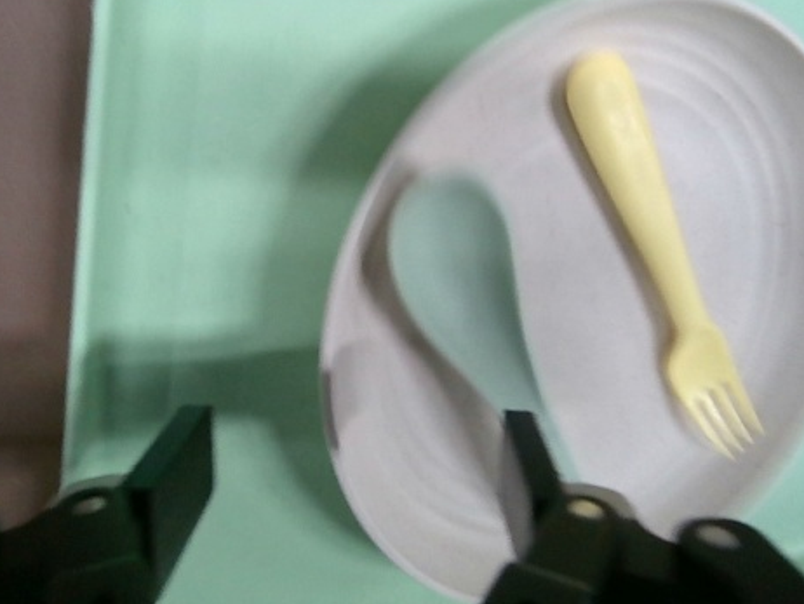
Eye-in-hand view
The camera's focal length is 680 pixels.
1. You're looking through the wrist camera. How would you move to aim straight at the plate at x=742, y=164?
right: 0.130 metres, then up: 0.071 metres
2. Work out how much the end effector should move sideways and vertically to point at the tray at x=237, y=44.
left: 0.029 metres, then up: 0.101 metres
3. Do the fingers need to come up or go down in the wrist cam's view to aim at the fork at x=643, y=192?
up
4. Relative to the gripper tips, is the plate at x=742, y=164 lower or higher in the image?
higher
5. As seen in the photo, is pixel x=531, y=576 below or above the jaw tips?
below
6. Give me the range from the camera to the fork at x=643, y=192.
0.208 metres
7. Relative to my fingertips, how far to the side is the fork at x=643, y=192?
right: 0.086 metres
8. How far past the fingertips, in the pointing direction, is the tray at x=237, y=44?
0.007 metres
